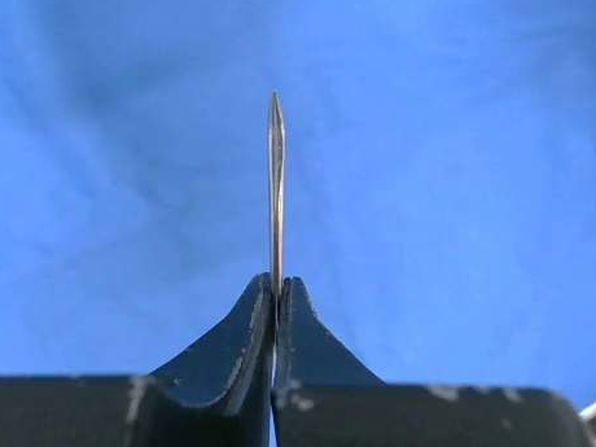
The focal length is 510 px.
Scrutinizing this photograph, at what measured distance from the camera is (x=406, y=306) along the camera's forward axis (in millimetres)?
344

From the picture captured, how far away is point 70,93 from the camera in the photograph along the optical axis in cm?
21.9

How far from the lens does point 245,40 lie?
0.239 meters

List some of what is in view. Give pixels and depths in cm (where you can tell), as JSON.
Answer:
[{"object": "royal-blue cloth wrap", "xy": [84, 170], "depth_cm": 23.3}, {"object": "thin silver instrument", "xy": [275, 188]}]

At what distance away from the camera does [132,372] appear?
0.283 m

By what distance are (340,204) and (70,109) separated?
0.484ft

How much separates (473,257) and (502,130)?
0.088m

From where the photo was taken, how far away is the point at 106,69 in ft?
0.725

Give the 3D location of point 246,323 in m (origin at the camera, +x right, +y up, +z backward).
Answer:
(-0.010, -0.020, -0.103)

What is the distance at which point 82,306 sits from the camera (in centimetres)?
25.7

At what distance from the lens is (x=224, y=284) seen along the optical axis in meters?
0.284

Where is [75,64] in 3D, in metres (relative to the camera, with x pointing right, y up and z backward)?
(-0.094, 0.068, -0.216)

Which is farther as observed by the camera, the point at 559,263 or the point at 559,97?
the point at 559,263

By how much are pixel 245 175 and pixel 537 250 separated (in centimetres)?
23.6

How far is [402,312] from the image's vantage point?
345 millimetres

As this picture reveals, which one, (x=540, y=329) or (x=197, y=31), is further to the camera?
(x=540, y=329)

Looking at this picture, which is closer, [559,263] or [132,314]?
[132,314]

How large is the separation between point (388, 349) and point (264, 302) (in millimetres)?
254
